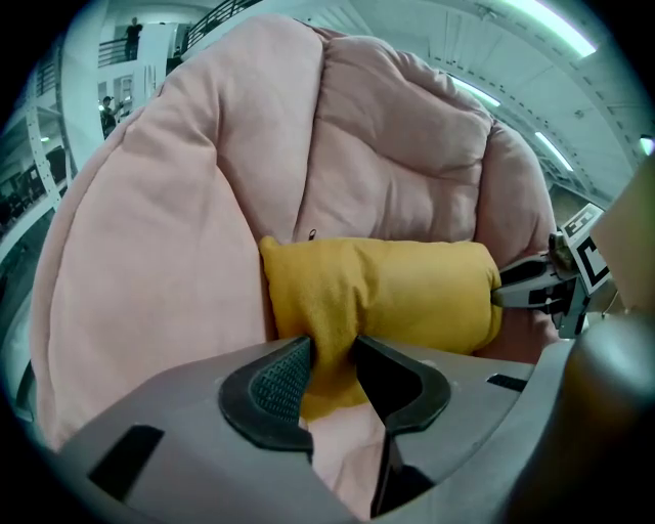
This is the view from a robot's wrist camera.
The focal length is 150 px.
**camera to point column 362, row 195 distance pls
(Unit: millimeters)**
It's about 203 millimeters away.

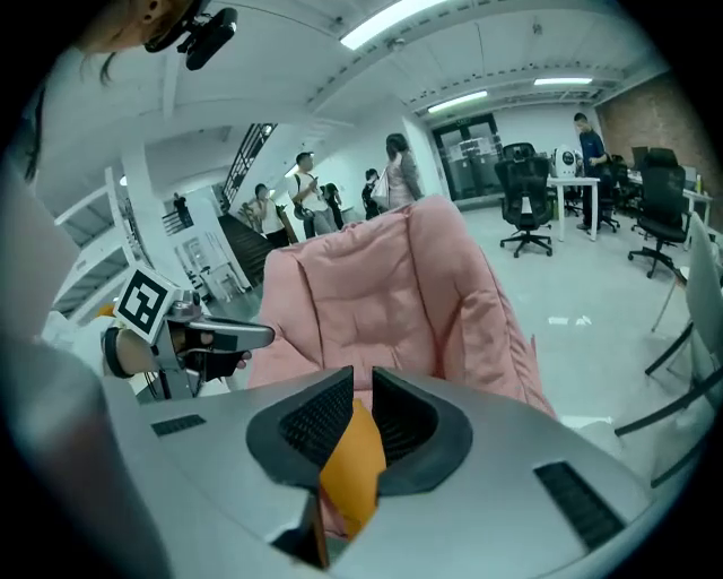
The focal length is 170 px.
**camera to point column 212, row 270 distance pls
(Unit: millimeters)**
It's about 2994 millimeters away.

